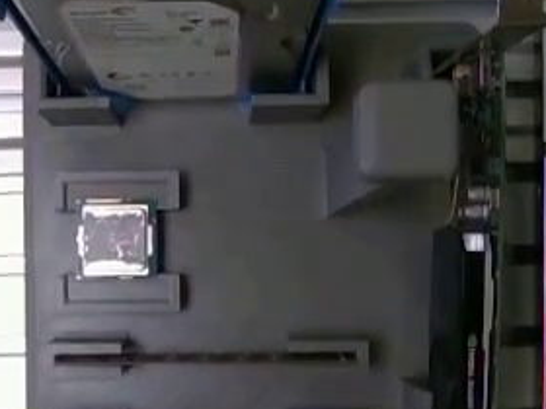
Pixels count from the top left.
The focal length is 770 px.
depth reading for the small square chip near <114, 236> = 34.7 centimetres
depth to the dark expansion card near <463, 343> = 29.4 centimetres
point <53, 390> depth (from camera) = 34.8 centimetres
estimated depth of point <383, 256> = 36.7 centimetres
point <272, 271> depth value = 36.3 centimetres
